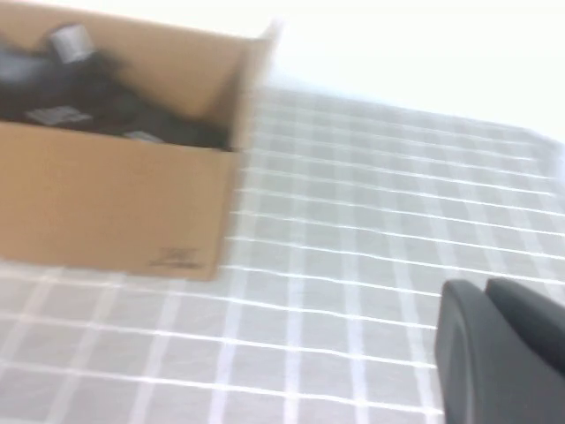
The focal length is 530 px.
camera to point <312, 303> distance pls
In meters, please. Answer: Depth: 0.425 meters.
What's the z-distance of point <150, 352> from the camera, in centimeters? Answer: Somewhere near 36.4 centimeters.
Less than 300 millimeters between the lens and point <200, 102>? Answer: no
